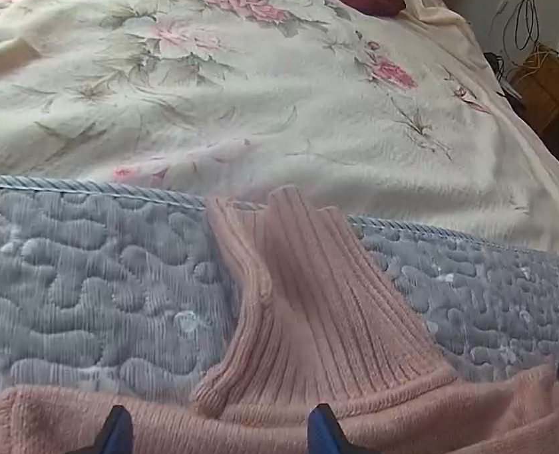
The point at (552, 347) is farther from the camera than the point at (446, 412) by 112 mm.
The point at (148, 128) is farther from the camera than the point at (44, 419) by 149 mm.
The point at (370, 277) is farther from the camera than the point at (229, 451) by 116 mm.
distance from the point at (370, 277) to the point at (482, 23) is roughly 1955 mm
